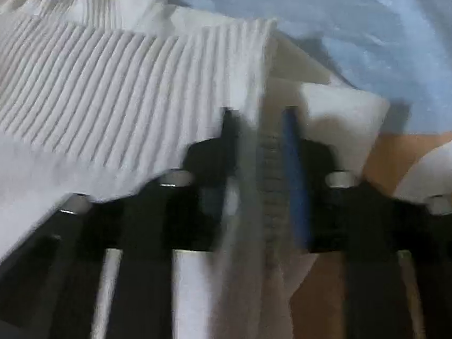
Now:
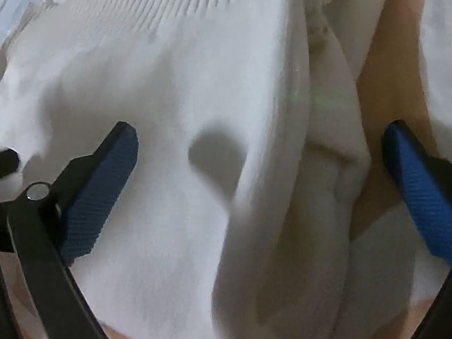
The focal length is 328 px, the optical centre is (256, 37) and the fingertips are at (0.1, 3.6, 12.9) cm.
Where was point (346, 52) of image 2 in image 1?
[288, 286]
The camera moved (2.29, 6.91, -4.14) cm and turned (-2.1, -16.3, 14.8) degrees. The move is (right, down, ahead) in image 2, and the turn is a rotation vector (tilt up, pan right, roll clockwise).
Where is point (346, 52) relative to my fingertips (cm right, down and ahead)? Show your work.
Same point in image 1: (288, 286)
Lens distortion: too large to triangulate
Depth ~ 13.1 cm
Right of the camera = (x - centre x) * depth / focal length = (346 - 256) * 13.1 / 328 = 3.6 cm
Down from the camera = (y - centre y) * depth / focal length = (52 - 37) * 13.1 / 328 = 0.6 cm
Offset = (right, down, depth) - fingertips = (3.6, 0.6, 13.1) - (0.1, 3.6, 12.9) = (3.5, -3.0, 0.2) cm
Between the fingers? no
